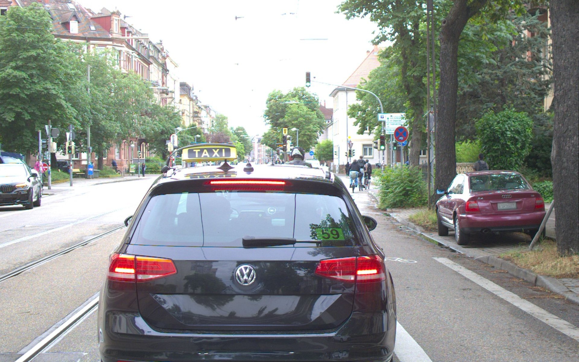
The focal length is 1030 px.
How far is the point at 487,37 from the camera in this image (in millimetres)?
36316

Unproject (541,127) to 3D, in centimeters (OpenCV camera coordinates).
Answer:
(928, -182, 3776)

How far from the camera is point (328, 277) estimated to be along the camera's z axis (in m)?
5.57

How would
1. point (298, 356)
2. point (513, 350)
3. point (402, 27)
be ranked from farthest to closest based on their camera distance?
1. point (402, 27)
2. point (513, 350)
3. point (298, 356)

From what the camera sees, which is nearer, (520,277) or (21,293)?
(21,293)

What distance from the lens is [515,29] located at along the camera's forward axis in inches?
1421

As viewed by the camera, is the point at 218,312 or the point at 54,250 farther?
the point at 54,250

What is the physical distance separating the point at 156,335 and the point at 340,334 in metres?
0.99

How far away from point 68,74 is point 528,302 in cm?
6935

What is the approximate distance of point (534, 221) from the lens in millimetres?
19288

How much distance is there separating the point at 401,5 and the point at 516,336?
27199 mm

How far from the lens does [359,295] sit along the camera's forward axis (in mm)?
5531

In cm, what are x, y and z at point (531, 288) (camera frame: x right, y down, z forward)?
(312, 141, 1322)

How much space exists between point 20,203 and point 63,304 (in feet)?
84.3

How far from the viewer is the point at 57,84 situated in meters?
75.9

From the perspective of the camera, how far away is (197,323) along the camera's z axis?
209 inches

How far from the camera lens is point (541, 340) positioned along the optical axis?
9289 millimetres

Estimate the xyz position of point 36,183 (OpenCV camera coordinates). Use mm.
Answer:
(-8808, 204, 36193)

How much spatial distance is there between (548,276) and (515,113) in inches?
978

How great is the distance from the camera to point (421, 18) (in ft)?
119

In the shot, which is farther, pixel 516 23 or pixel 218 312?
pixel 516 23

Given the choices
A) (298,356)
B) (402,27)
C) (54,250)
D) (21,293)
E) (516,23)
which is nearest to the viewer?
(298,356)

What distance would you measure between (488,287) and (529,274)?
131cm
